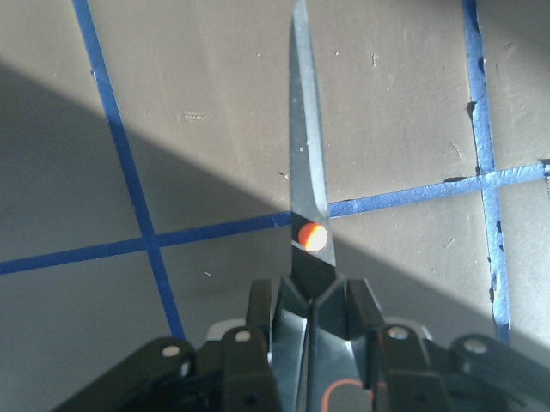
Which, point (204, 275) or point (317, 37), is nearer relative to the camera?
point (317, 37)

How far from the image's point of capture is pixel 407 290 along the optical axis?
0.952 ft

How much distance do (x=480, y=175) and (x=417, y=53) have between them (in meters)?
0.091

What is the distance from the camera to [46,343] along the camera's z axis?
1.042ft

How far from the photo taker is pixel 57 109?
0.274 meters

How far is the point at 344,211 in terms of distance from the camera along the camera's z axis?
27.8 centimetres

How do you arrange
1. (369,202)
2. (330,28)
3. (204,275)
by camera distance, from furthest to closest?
(204,275)
(369,202)
(330,28)

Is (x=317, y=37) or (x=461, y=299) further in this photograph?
(x=461, y=299)

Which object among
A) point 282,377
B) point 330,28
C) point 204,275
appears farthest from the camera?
point 204,275

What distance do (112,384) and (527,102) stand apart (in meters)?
0.276

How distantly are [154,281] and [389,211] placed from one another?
0.585ft

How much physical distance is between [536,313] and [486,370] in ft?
0.779

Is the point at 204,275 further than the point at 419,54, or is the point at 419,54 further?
the point at 204,275

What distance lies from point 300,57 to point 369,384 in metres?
0.113

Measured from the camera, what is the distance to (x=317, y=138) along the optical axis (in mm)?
147

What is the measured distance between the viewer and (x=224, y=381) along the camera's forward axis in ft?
0.290

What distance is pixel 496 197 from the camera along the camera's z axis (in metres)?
0.271

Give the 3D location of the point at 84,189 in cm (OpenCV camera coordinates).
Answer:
(-14.1, -1.1, 28.6)

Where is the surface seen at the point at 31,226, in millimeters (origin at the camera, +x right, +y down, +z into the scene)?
(-185, 16, 295)

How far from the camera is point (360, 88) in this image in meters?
0.259

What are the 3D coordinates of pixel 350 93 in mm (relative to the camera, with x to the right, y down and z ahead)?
(44, -72, 260)

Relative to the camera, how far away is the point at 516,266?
281 millimetres

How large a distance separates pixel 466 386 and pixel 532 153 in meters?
0.215
